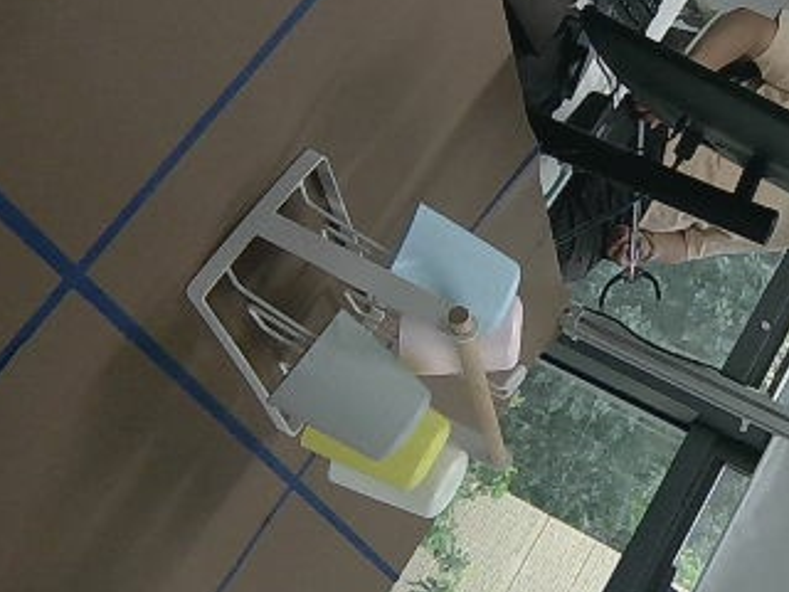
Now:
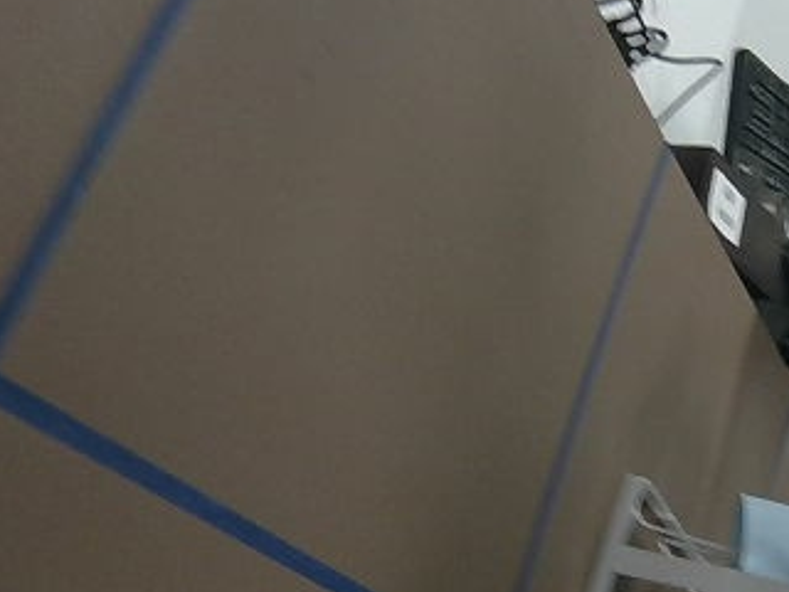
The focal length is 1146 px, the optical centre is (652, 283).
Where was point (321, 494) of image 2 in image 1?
out of view
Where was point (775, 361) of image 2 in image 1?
[518, 114]
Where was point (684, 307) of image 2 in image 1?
[427, 3]
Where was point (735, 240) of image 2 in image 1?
out of view
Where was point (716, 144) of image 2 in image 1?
out of view
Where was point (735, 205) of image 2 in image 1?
out of view
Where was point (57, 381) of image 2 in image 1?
out of view
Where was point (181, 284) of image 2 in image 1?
out of view
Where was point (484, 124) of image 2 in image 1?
out of view
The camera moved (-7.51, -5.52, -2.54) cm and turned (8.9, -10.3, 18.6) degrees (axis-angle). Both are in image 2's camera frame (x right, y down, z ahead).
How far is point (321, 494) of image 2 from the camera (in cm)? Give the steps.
In image 1: out of view, so can't triangulate
Depth by eye ≈ 55.5 cm
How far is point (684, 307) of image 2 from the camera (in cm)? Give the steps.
In image 1: (427, 3)
Lens distortion: small
Corrected for the turn = (427, 3) rotated by (-8.9, 10.3, -18.6) degrees = (590, 237)
Disparity in x = 590 − 684 = -94 px
Pixels from centre = 590 − 652 = -62 px
Depth = (focal length × move right − pixels from centre × move ahead) ÷ disparity = (1146 × (-7.51) − (-62) × (-2.54)) ÷ (-94) = (-8606.46 − 157.48) ÷ (-94) = -8763.94 ÷ (-94) = 93.2 cm
